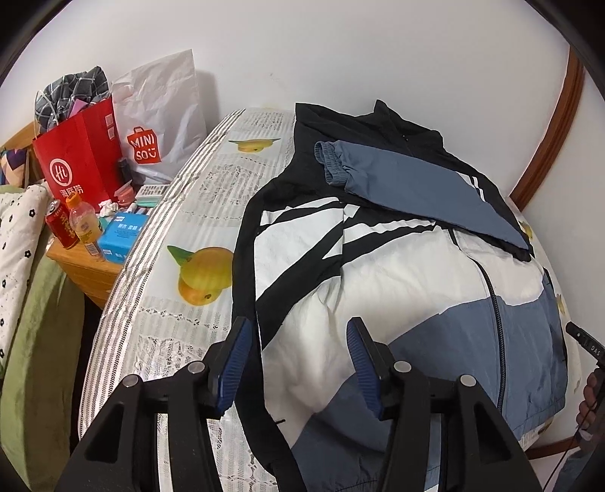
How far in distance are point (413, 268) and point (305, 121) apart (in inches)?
12.40

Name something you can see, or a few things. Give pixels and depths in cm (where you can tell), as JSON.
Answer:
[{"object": "wooden nightstand", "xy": [87, 268]}, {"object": "red can", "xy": [61, 226]}, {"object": "red paper bag", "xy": [79, 162]}, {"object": "blue sleeve", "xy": [416, 186], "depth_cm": 30.9}, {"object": "blue tissue pack", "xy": [121, 238], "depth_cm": 31.7}, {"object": "orange drink bottle", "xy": [85, 226]}]

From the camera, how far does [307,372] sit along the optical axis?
14.6 centimetres

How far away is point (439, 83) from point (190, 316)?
63.8 centimetres

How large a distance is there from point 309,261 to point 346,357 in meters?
0.08

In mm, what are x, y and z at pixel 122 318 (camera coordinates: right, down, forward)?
(-145, 47, 148)

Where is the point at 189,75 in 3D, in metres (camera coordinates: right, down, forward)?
(-0.227, -0.385, 0.329)

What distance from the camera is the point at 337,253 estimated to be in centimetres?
20.1

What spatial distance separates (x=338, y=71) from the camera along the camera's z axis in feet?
1.23

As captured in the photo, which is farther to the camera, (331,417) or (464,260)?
(464,260)

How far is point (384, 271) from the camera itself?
0.704 feet

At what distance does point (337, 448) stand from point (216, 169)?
317mm

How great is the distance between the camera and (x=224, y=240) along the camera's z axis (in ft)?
0.69

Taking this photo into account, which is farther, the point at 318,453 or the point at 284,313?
the point at 284,313

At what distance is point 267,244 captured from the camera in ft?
0.63

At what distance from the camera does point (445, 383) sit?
0.212ft

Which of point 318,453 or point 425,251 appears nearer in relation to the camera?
point 318,453

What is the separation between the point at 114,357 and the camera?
0.418 ft
